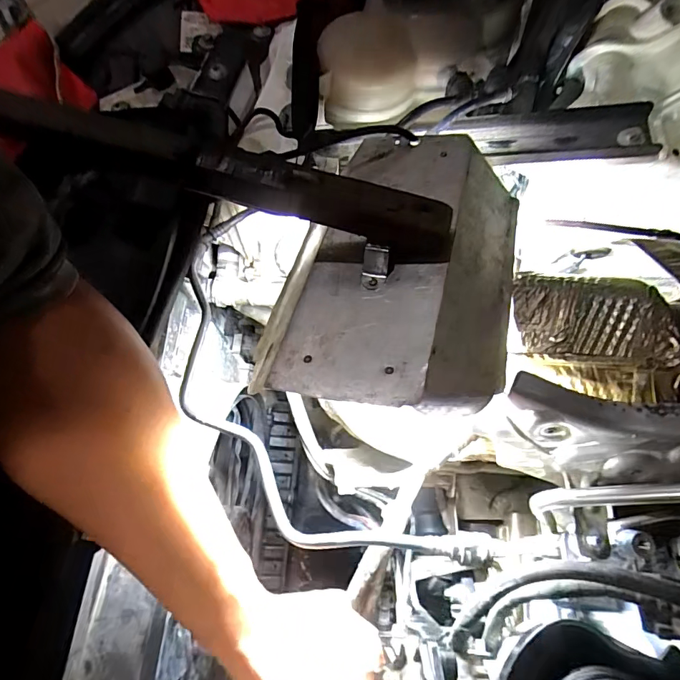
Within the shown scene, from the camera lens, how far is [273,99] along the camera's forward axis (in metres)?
0.41

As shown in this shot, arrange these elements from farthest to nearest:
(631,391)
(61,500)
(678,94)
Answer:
(678,94) → (631,391) → (61,500)

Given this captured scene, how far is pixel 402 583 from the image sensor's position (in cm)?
32.7

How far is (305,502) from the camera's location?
754 mm

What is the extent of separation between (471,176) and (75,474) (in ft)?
1.03

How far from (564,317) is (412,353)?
0.10 m

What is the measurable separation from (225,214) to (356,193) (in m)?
0.22

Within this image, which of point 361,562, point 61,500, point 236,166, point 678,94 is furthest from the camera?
point 678,94

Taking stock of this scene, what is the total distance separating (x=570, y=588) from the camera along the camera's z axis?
0.730 ft

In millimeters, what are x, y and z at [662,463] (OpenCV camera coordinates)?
(178, 68, 239)

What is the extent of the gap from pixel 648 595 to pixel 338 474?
0.835ft

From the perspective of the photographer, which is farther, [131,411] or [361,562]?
[361,562]

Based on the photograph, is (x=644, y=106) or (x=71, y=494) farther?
(x=644, y=106)

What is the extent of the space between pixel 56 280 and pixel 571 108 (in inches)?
17.18

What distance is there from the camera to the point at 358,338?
0.832 ft

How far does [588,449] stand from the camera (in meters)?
0.25

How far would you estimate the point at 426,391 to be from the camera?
8.97 inches

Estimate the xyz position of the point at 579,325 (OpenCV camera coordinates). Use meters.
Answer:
(0.143, -0.009, 0.258)

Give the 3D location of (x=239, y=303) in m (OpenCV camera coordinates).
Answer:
(-0.126, -0.045, 0.541)

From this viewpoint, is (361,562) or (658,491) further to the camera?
(361,562)

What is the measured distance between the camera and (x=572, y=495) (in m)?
0.24

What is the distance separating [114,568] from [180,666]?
0.12m

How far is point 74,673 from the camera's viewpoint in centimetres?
28.7
